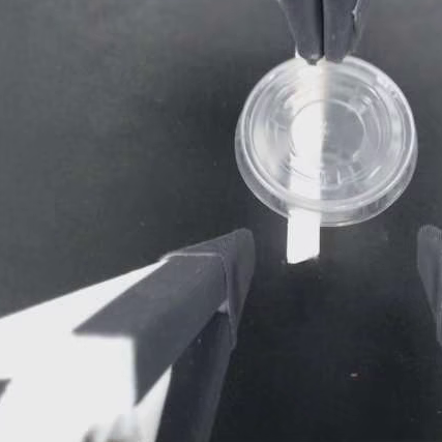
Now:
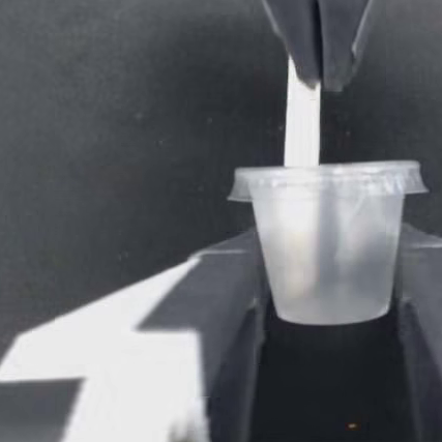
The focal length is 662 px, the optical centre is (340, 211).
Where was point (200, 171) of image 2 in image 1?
[213, 149]
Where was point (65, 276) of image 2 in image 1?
[90, 241]
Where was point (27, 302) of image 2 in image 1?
[55, 263]
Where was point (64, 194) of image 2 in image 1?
[91, 168]
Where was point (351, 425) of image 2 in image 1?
[349, 376]
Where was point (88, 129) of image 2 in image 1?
[113, 112]
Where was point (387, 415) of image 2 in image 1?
[382, 367]
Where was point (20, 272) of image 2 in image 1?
[49, 237]
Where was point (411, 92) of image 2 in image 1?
[405, 82]
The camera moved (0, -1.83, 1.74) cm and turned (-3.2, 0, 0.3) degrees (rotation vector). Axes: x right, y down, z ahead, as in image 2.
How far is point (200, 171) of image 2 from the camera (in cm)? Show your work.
In image 1: (213, 149)
Lens distortion: small
Corrected for the turn = (213, 149) rotated by (3.2, 0, -0.3) degrees = (212, 112)
Shift in y = 112 − 171 = -59 px
Pixels from centre = 112 − 211 = -99 px
Depth = (focal length × move down − pixels from centre × move ahead) ÷ shift = (662 × (-1.83) − (-99) × 1.74) ÷ (-59) = (-1211.46 − (-172.26)) ÷ (-59) = -1039.2 ÷ (-59) = 17.6 cm
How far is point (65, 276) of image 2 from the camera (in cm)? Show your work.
In image 1: (90, 241)
Lens distortion: small
Corrected for the turn = (90, 241) rotated by (3.2, 0, -0.3) degrees = (90, 205)
Shift in y = 205 − 276 = -71 px
Pixels from centre = 205 − 211 = -6 px
Depth = (focal length × move down − pixels from centre × move ahead) ÷ shift = (662 × (-1.83) − (-6) × 1.74) ÷ (-71) = (-1211.46 − (-10.44)) ÷ (-71) = -1201.02 ÷ (-71) = 16.9 cm
